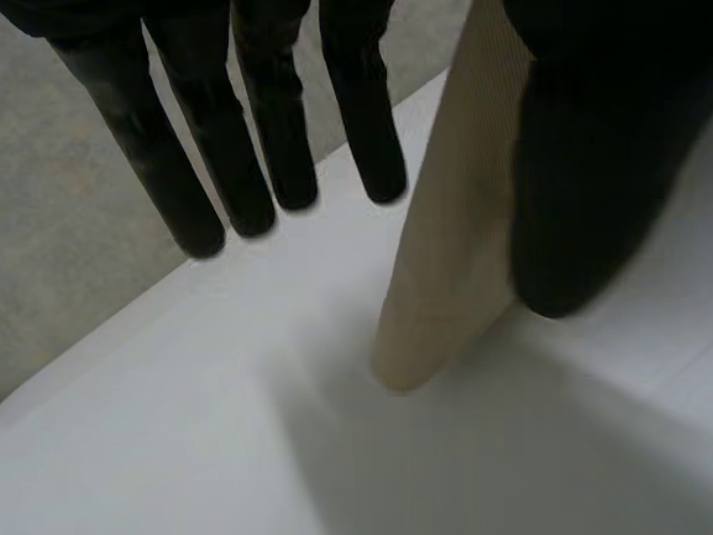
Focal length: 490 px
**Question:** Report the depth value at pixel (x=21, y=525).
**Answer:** Estimated at 262 millimeters.

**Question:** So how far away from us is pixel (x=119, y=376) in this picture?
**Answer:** Roughly 377 millimeters from the viewpoint.

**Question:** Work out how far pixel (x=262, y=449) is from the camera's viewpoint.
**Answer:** 199 millimeters from the camera.

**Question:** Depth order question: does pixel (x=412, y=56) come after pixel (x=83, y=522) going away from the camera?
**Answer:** yes

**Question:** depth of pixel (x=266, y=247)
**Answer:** It's roughly 440 millimeters from the lens.

